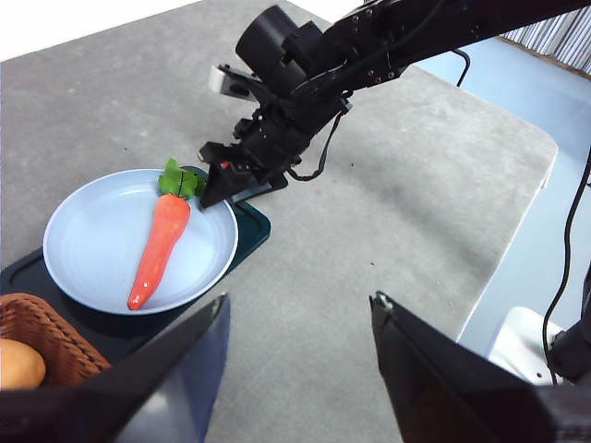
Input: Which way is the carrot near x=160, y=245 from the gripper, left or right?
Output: Left
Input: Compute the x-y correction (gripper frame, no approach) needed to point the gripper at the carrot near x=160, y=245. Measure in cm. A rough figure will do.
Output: 16 cm left, 12 cm down
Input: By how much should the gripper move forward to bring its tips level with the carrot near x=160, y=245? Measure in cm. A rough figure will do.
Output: 32 cm
